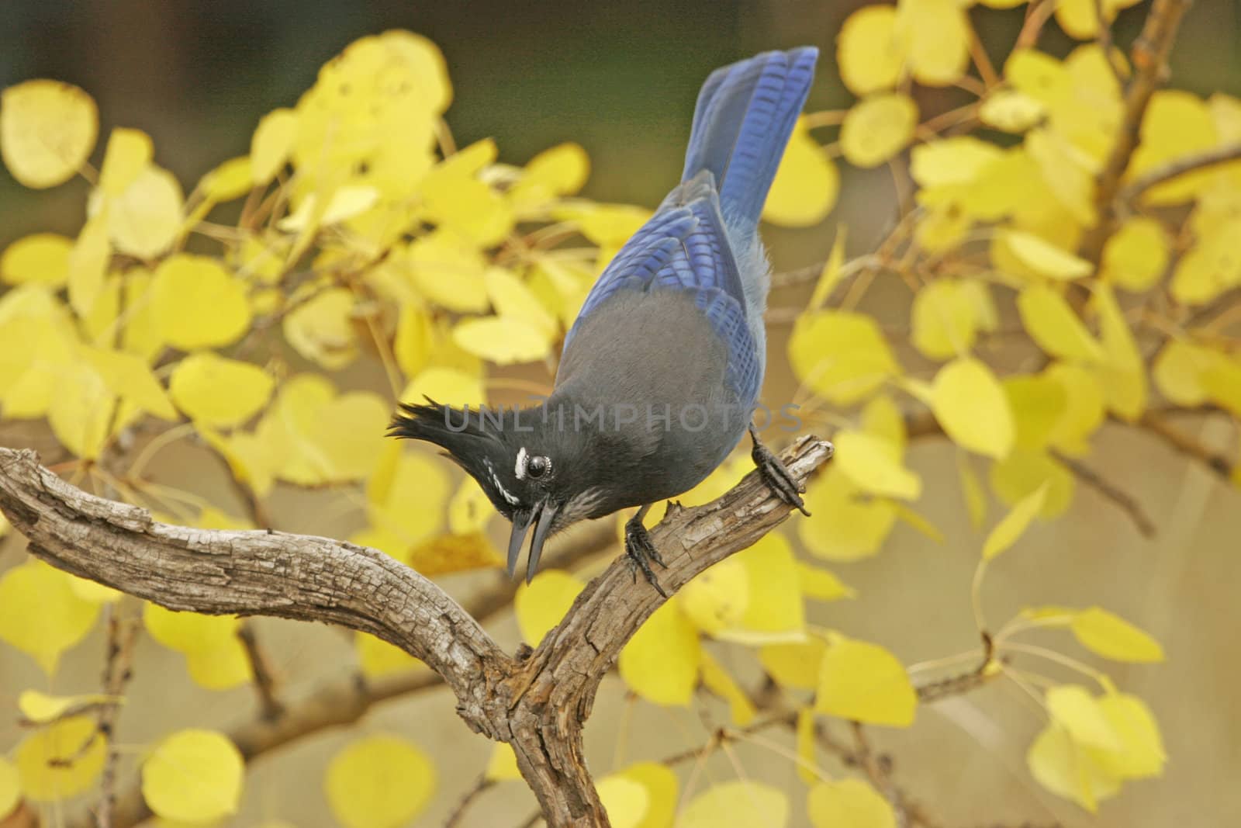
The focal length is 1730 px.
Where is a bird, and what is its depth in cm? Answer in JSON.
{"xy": [649, 344], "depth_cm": 68.1}
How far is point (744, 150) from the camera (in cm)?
77.0
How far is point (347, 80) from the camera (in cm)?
73.4
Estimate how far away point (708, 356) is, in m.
0.69
